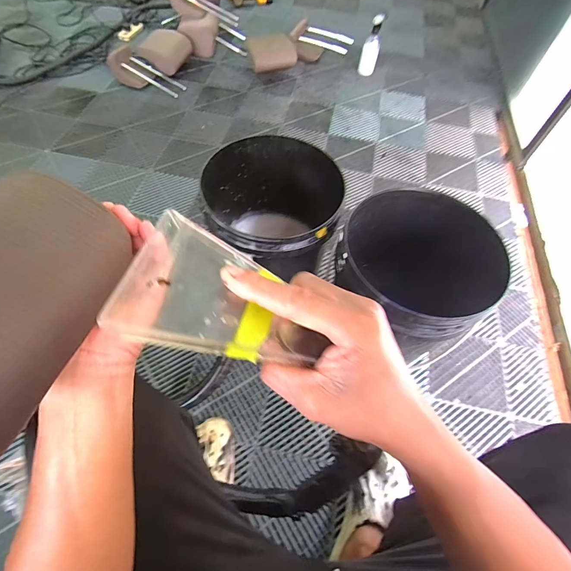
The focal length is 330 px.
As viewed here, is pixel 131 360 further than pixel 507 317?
No

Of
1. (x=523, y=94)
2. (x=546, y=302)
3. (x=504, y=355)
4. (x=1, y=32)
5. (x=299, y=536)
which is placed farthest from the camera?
(x=1, y=32)

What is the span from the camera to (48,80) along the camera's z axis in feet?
4.655

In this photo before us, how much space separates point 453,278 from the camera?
0.715 meters

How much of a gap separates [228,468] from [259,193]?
2.163 ft

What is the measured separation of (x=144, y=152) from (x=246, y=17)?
1121 millimetres

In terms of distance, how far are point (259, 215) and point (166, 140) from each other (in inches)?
24.12

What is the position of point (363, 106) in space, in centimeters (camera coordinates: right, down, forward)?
(33.8, -77.3, 143.6)

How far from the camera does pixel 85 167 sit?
45.55 inches

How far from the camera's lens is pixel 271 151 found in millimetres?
777

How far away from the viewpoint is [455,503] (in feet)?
0.767

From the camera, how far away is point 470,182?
1.222 meters

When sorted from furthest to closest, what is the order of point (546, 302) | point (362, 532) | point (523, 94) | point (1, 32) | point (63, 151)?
point (1, 32)
point (523, 94)
point (63, 151)
point (546, 302)
point (362, 532)

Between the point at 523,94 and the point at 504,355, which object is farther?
the point at 523,94

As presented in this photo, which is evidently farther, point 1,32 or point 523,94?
point 1,32

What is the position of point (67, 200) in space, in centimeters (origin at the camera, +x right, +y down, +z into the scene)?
(-15.6, -6.0, 23.5)

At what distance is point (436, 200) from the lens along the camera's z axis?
2.203 ft

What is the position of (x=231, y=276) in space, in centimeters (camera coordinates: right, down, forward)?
(-3.3, -0.6, 20.2)

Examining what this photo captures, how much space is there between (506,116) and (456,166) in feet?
1.552

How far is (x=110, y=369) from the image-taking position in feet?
0.771

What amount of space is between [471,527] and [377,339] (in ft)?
0.560

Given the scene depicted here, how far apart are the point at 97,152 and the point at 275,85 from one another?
82.6 centimetres

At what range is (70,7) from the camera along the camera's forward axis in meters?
1.740
